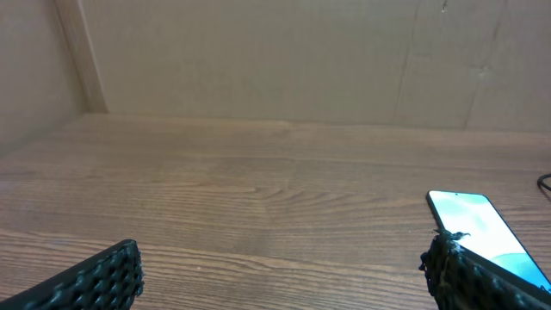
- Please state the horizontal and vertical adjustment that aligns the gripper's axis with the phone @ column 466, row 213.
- right 23.7 centimeters, down 14.5 centimeters
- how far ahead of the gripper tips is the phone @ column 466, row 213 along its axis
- about 20.8 centimeters
